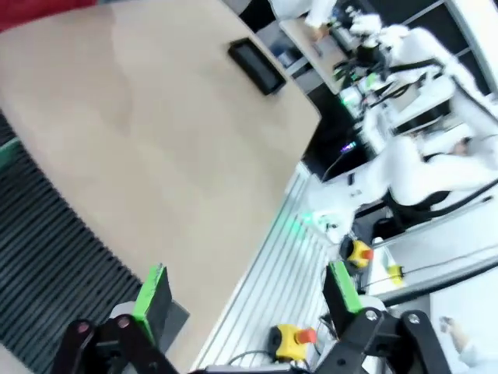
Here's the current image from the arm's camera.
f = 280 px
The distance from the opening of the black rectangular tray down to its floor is 1.9 cm.
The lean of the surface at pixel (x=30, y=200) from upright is 88°.
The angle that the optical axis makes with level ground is 39°.
